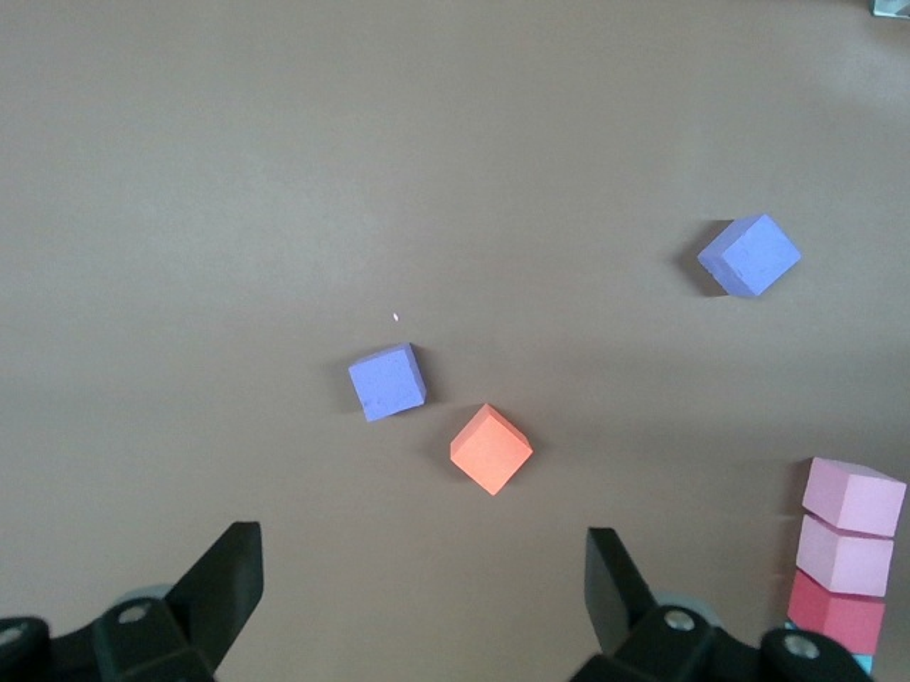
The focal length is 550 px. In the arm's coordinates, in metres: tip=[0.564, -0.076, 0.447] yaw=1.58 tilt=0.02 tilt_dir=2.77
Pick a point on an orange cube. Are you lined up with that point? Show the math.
Orange cube: pixel (491, 448)
Going straight down, the gripper lands at: (448, 372)
Error right in the image ≈ 0.043 m
Error up in the image ≈ -0.072 m
Image right, in the arm's axes = (cos(yaw), sin(yaw)) = (cos(1.58), sin(1.58)) = (-0.009, 1.000)
Image up, in the arm's axes = (-sin(yaw), cos(yaw)) = (-1.000, -0.009)
Move = error right × image right + error up × image up = 0.043 × (-0.009, 1.000) + (-0.072) × (-1.000, -0.009) = (0.072, 0.044) m
New position = tip + move = (0.564, -0.076) + (0.072, 0.044) = (0.636, -0.032) m
Length of the move = √(0.072² + 0.044²) = 0.084 m
Lined up (within 0.02 m)? 0.084 ≥ 0.02, so no
